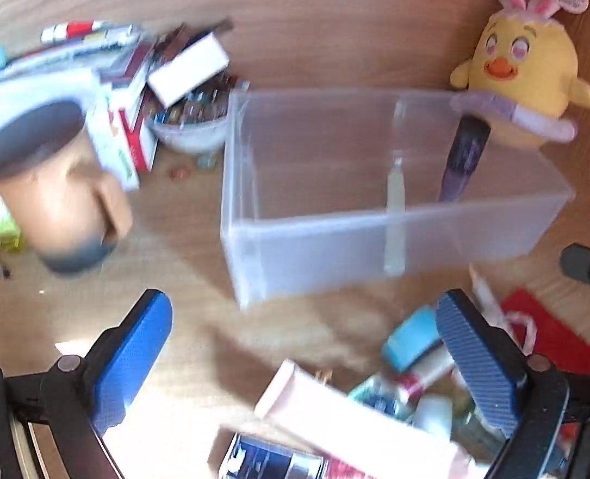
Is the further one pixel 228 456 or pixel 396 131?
pixel 396 131

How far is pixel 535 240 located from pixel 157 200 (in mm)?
344

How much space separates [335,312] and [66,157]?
0.666 feet

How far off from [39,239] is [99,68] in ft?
0.435

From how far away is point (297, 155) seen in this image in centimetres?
32.1

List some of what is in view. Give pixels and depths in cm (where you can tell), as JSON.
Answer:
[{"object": "brown mug", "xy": [55, 185], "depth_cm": 17.0}, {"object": "pink tube", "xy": [348, 424], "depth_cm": 14.9}, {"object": "dark cap", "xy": [465, 157], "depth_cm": 23.0}, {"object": "pale green stick", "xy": [394, 218], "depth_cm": 17.6}, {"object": "dark bottle", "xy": [271, 461], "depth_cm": 15.1}, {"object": "clear plastic bin", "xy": [304, 239]}]

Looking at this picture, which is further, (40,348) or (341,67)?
(341,67)

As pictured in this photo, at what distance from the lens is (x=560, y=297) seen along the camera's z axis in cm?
21.7

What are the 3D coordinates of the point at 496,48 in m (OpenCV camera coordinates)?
(0.235, -0.215, 0.289)

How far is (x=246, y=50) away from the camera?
12.89 inches

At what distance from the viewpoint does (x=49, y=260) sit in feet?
0.689

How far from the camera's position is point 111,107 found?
23.7 cm

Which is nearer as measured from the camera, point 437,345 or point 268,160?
point 437,345

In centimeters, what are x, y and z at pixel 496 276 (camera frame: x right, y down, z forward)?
(16.3, 3.4, 23.7)

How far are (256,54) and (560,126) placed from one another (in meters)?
0.354

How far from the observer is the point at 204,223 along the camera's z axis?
0.895ft

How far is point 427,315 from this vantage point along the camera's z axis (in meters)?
0.180

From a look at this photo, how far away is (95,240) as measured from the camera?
0.721ft
